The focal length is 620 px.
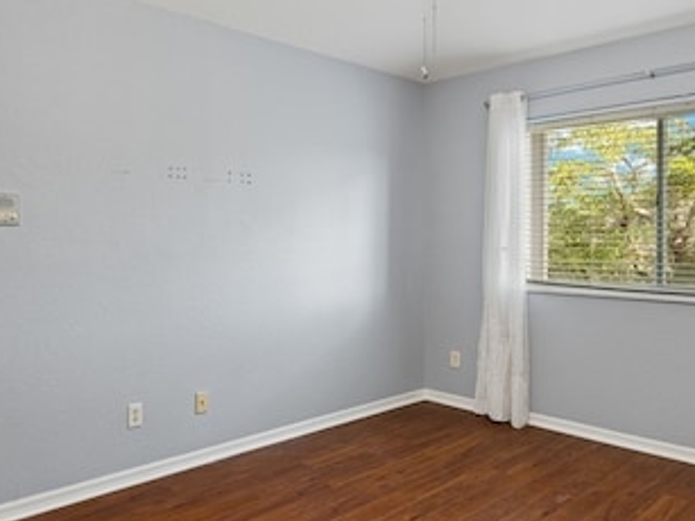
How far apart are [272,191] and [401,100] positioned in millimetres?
1500

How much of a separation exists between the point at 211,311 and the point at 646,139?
2856 mm

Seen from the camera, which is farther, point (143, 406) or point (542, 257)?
point (542, 257)

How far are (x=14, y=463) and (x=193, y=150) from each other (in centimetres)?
180

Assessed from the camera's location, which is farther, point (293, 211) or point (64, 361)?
point (293, 211)

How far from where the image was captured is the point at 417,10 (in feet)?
11.2

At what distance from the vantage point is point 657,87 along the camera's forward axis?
3823mm

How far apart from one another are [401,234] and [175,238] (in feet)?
6.58

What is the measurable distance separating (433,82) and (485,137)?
675 mm

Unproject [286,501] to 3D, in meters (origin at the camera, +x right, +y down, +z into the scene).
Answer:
(-0.31, 1.17, 3.03)

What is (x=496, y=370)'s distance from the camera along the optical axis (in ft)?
14.4

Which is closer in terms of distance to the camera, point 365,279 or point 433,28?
point 433,28

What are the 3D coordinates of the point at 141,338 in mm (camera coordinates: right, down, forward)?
(-1100, 411, 3193)

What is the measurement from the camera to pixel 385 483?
10.8ft

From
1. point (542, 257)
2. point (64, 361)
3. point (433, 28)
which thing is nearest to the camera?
point (64, 361)

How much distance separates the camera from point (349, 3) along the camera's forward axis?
10.7ft

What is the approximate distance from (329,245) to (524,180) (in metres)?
1.41

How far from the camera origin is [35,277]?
110 inches

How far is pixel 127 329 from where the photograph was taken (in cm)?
314

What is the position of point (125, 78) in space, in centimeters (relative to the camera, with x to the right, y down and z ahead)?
(-116, -94, 307)

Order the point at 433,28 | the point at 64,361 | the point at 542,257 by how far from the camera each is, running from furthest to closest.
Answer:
1. the point at 542,257
2. the point at 433,28
3. the point at 64,361

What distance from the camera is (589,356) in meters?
4.14

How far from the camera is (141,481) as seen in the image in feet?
10.4
